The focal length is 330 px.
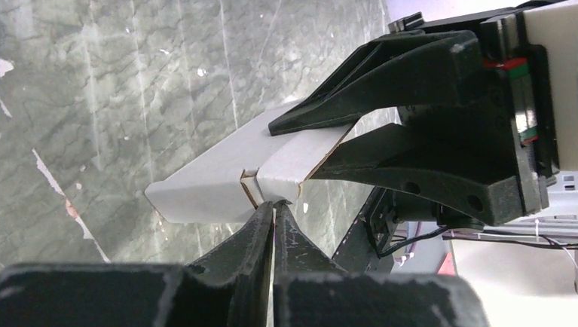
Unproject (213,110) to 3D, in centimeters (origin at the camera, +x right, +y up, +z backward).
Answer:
(-5.5, 3.9, -23.8)

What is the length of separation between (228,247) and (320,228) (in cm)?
25.9

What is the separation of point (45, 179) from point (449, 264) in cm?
84.6

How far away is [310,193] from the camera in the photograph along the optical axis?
0.331 metres

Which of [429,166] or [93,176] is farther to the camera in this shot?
[93,176]

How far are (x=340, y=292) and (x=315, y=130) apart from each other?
0.146 m

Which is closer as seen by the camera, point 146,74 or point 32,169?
point 32,169

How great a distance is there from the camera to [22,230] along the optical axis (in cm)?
14.2

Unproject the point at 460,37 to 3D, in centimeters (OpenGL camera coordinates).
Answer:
(5.6, 4.1, -10.6)

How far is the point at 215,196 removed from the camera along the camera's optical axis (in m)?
0.165

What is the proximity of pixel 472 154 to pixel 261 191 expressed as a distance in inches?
3.71

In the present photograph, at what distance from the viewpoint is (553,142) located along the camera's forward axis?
117mm

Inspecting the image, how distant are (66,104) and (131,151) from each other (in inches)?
1.55

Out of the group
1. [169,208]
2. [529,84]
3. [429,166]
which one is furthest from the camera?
[169,208]

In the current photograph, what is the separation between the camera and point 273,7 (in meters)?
0.309

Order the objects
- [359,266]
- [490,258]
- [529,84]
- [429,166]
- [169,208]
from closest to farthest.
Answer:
[529,84] < [429,166] < [169,208] < [359,266] < [490,258]

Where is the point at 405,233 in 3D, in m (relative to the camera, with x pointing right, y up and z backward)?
(0.184, -0.111, -0.514)

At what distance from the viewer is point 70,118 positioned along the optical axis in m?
0.162

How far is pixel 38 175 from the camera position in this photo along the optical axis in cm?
14.9

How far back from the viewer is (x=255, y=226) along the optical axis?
11.0 cm

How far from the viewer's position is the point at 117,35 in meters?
0.185

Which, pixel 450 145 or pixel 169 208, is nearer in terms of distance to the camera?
pixel 450 145

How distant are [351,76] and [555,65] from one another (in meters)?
0.091
